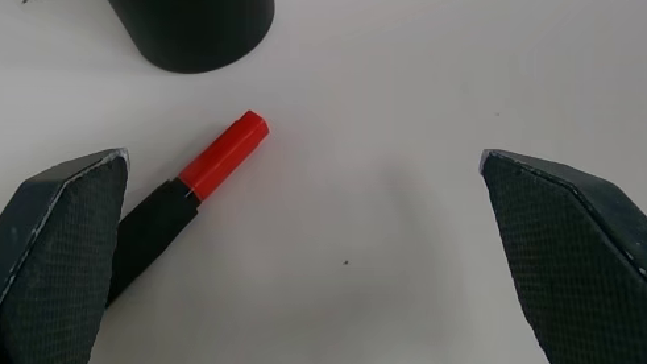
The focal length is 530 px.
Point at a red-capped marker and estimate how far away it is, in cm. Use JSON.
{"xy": [161, 216], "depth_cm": 15.1}
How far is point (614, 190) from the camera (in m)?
0.074
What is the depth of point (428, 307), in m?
0.122
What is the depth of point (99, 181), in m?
0.088
